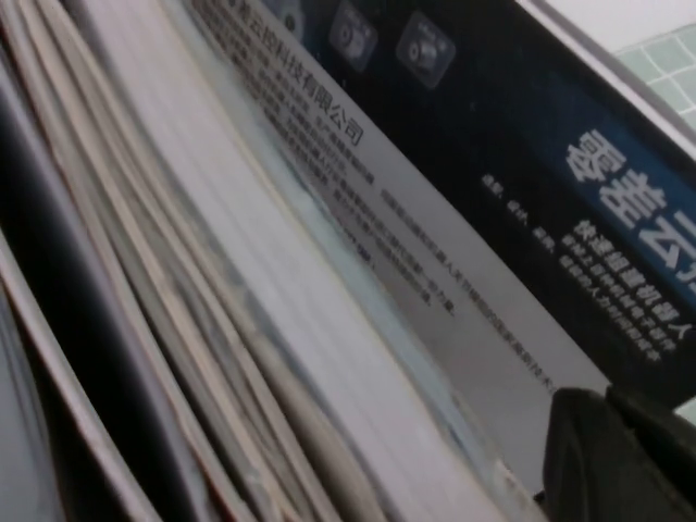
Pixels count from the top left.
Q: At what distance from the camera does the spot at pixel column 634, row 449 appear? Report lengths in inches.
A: The spot at pixel column 634, row 449 appears at a camera distance of 3.6 in.
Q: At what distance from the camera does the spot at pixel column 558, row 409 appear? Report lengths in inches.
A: The spot at pixel column 558, row 409 appears at a camera distance of 4.5 in.
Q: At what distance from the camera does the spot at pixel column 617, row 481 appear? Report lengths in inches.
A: The spot at pixel column 617, row 481 appears at a camera distance of 3.3 in.
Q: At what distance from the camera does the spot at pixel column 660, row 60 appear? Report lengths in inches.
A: The spot at pixel column 660, row 60 appears at a camera distance of 26.6 in.
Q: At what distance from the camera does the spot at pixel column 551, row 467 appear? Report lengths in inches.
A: The spot at pixel column 551, row 467 appears at a camera distance of 4.6 in.
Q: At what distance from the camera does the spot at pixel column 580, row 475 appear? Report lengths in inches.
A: The spot at pixel column 580, row 475 appears at a camera distance of 3.8 in.
